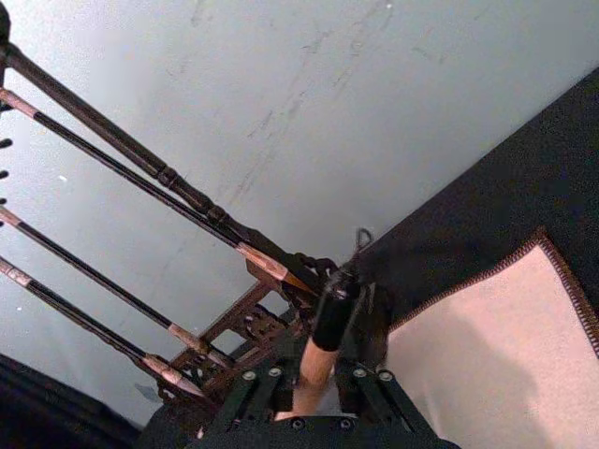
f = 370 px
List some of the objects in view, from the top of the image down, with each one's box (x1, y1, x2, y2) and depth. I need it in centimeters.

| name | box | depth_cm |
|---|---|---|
| calligraphy brush | [0, 87, 315, 292] | 25.0 |
| white felt mat | [387, 239, 599, 449] | 18.8 |
| calligraphy brush | [0, 256, 214, 407] | 38.5 |

